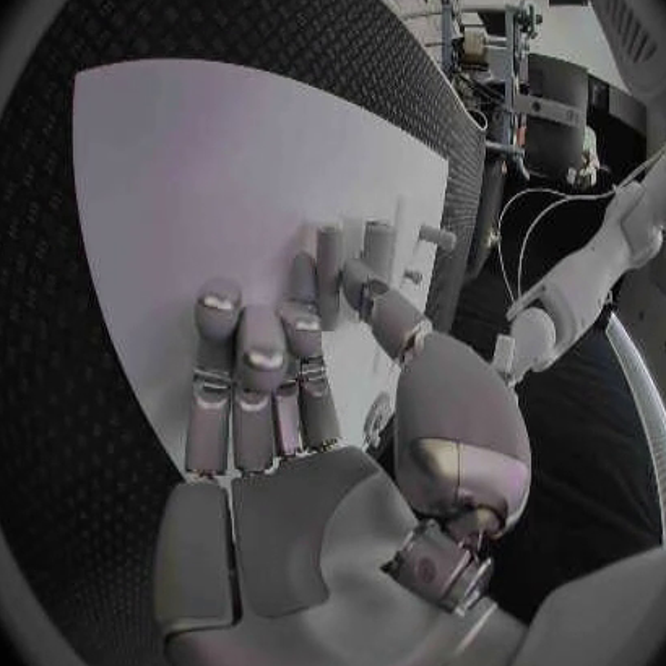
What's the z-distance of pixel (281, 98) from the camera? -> 87 mm.
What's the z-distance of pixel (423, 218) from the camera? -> 244 mm.
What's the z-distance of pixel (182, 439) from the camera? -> 109 mm.
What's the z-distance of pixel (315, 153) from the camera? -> 115 mm.
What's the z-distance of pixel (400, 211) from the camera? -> 200 mm.
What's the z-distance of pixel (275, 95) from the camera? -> 84 mm.
